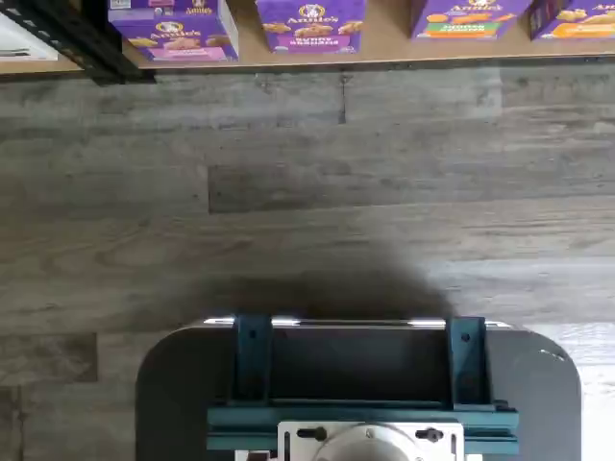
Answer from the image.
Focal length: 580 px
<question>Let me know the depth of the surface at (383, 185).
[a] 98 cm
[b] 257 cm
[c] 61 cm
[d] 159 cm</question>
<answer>[a]</answer>
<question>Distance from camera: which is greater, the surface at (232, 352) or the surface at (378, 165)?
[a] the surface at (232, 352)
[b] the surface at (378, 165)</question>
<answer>[b]</answer>
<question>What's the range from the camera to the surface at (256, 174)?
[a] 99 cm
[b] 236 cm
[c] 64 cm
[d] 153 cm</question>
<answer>[a]</answer>
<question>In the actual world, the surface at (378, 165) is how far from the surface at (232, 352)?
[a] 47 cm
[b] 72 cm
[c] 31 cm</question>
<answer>[a]</answer>
